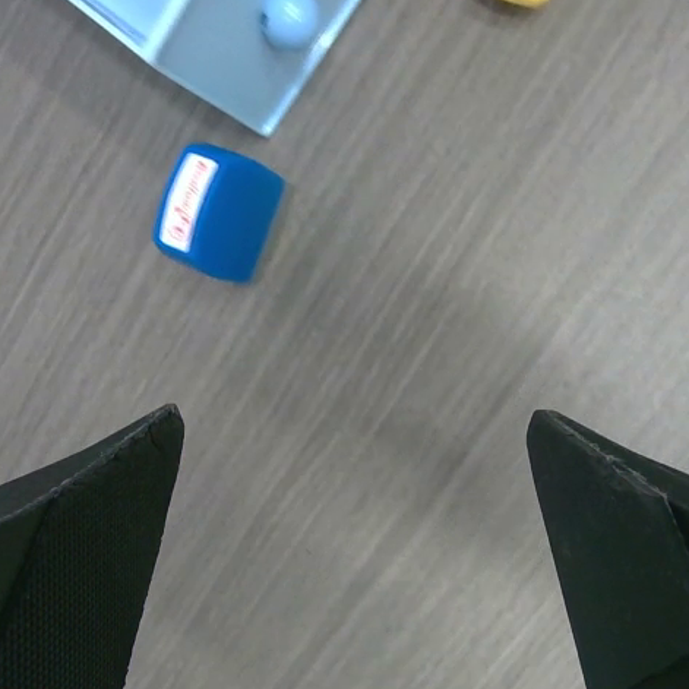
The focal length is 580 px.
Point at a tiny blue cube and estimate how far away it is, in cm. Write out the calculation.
Pixel: (221, 199)
Edge pixels: (197, 270), (237, 153)
Size in pixels = sqrt((237 - 197)**2 + (270 - 153)**2) = 124 px
Real size ~ 3.9 cm
Distance from the camera = focal length * real size / size in pixels = 580 * 3.9 / 124 = 18.2 cm
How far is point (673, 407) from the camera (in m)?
0.197
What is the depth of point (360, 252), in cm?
21.8
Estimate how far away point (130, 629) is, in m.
0.115
